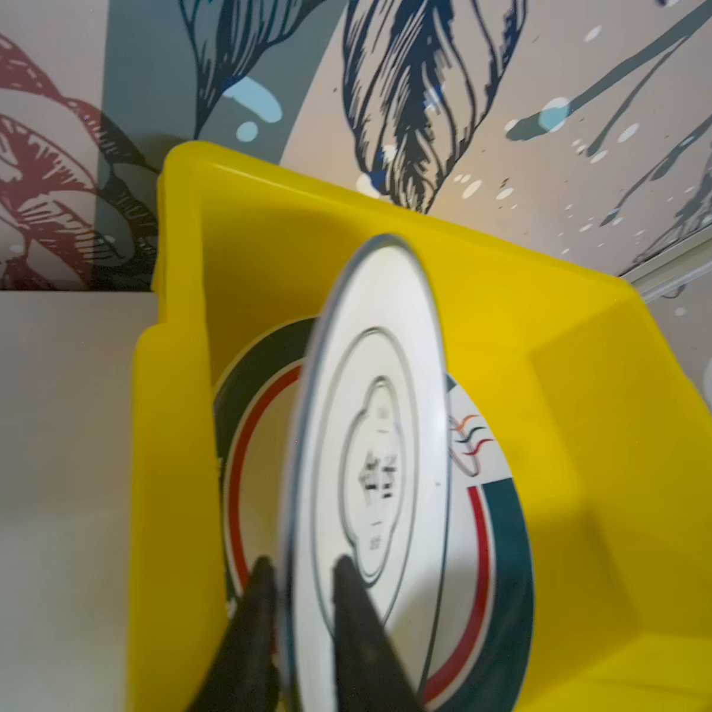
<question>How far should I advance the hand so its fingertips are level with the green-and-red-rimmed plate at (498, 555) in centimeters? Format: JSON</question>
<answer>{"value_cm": 8.5}</answer>
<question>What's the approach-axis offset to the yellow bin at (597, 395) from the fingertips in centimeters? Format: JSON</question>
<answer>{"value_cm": 21.1}</answer>
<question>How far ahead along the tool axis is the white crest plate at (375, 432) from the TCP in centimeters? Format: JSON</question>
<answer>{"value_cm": 5.8}</answer>
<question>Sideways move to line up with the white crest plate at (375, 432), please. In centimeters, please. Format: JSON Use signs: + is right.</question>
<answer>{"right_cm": 2.8}</answer>
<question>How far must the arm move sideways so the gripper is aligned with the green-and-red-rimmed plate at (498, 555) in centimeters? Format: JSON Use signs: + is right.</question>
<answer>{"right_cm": 10.9}</answer>
